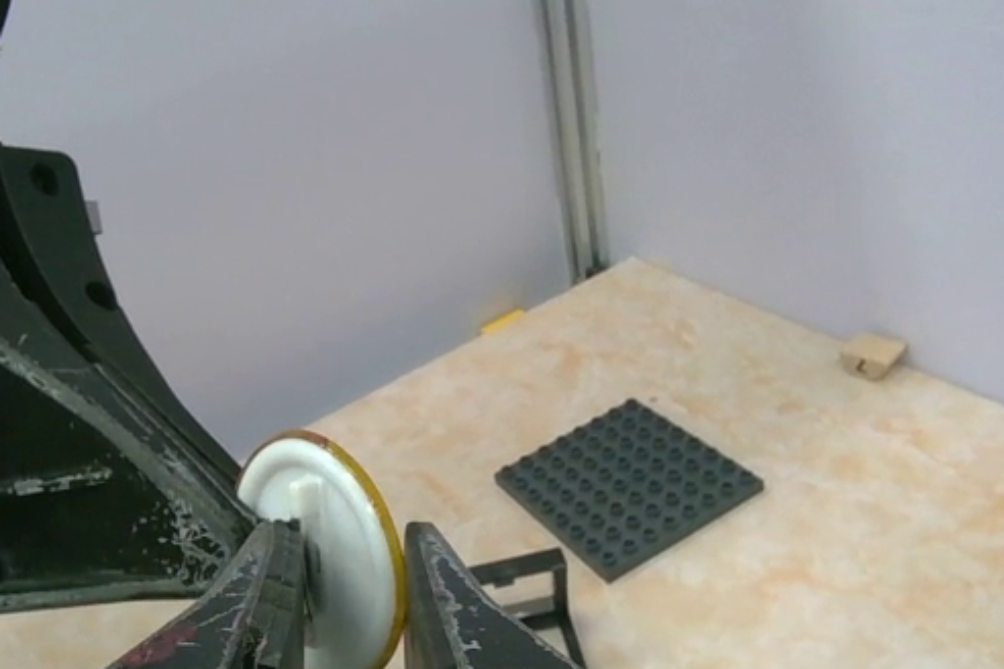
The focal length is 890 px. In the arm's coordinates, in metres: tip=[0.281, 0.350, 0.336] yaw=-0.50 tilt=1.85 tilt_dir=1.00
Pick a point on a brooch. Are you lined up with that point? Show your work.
Brooch: pixel (329, 561)
Going straight down, the gripper lands at: (354, 545)
Error right in the image ≈ -0.003 m
Error up in the image ≈ -0.009 m
Image right, in the arm's axes = (cos(yaw), sin(yaw)) = (cos(-0.50), sin(-0.50)) = (0.878, -0.479)
Image up, in the arm's axes = (-sin(yaw), cos(yaw)) = (0.479, 0.878)
Move = error right · image right + error up · image up = -0.003 · (0.878, -0.479) + (-0.009) · (0.479, 0.878) = (-0.007, -0.006) m
Goal = tip + move = (0.281, 0.350) + (-0.007, -0.006) = (0.274, 0.344) m
Distance to move = √((-0.007)² + (-0.006)²) = 0.009 m
Lined up (within 0.02 m)? 0.009 < 0.02, so yes
